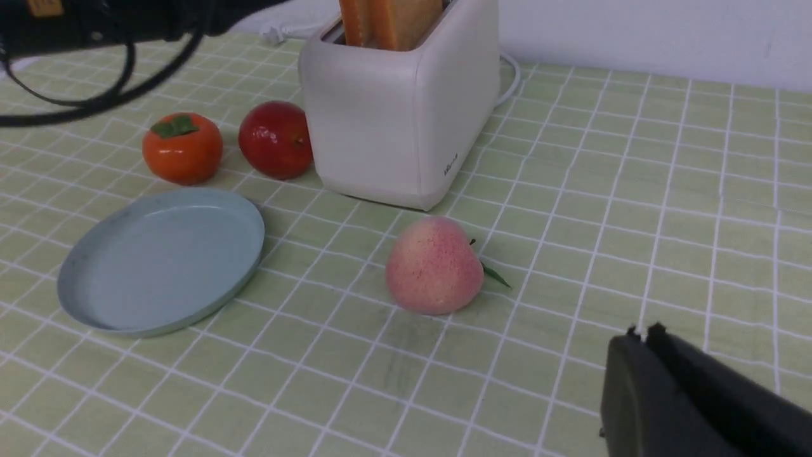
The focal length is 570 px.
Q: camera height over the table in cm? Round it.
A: 38 cm.
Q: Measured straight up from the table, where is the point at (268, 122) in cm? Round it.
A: 7 cm.
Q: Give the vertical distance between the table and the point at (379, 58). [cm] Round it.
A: 17 cm.
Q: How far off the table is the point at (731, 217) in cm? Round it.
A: 0 cm.
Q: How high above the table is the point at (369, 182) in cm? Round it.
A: 5 cm.
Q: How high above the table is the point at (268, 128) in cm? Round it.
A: 7 cm.
